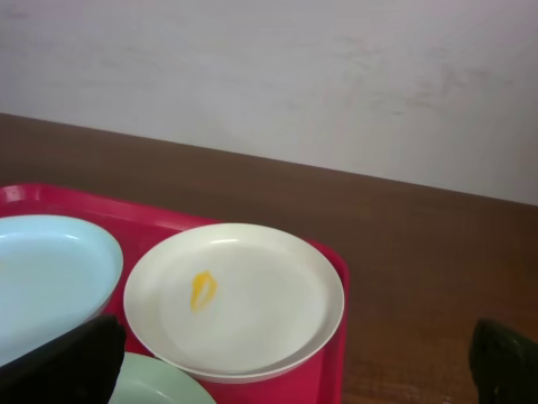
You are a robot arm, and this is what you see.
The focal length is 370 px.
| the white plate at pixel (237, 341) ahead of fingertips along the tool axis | 15cm |
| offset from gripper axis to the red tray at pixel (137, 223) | left: 18cm and down: 12cm |
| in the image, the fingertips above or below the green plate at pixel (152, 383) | above |
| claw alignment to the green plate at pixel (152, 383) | left: 10cm and down: 14cm |
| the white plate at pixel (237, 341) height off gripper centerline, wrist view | down: 15cm |
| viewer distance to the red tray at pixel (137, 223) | 41cm |
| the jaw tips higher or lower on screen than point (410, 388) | higher |
